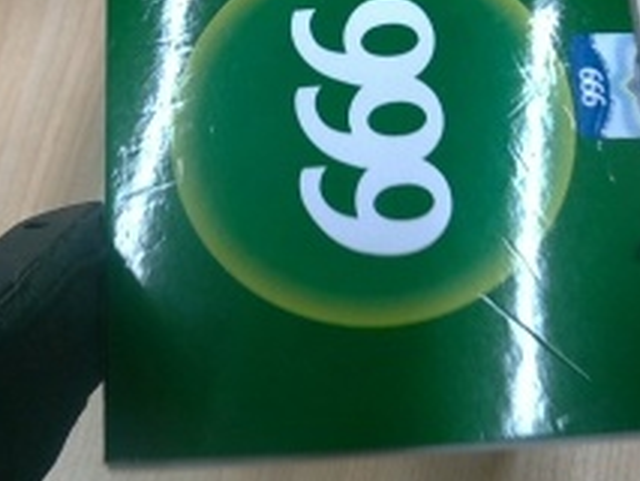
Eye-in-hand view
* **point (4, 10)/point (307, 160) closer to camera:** Point (307, 160)
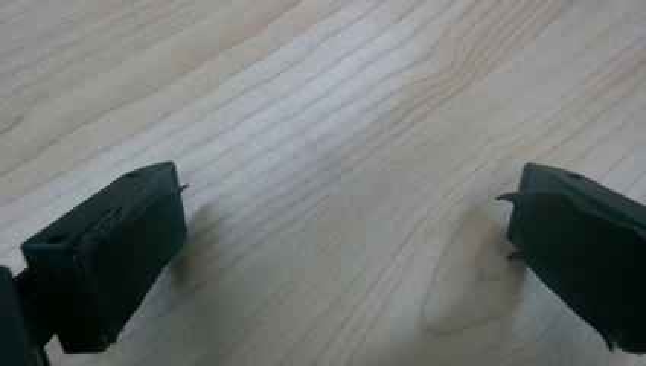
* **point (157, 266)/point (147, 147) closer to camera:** Point (157, 266)
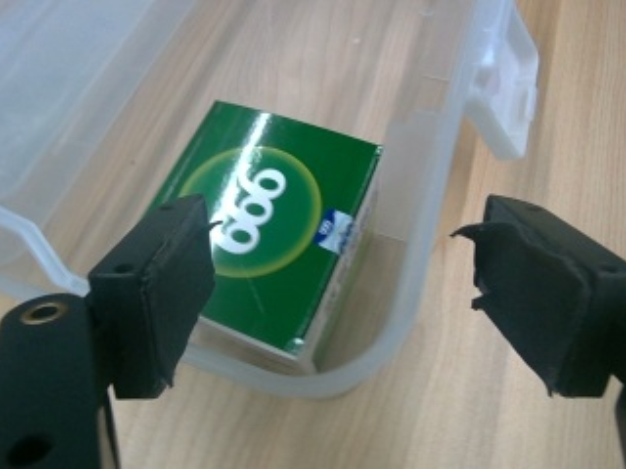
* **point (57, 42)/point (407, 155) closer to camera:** Point (407, 155)
